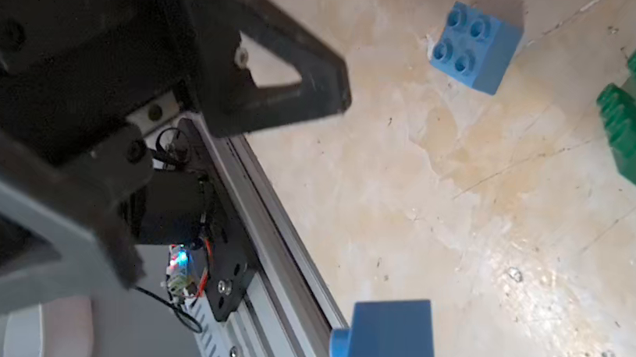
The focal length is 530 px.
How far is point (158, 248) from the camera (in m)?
0.562
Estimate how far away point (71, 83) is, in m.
0.161
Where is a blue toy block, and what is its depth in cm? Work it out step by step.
Position in the image: (475, 46)
Edges: (443, 34), (509, 64)
Apparent size = √((509 - 443)² + (64 - 34)²) = 72 px
Real size ≈ 3.6 cm
Depth = focal length × real size / apparent size = 530 × 3.6 / 72 = 26.5 cm
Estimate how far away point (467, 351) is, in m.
0.259
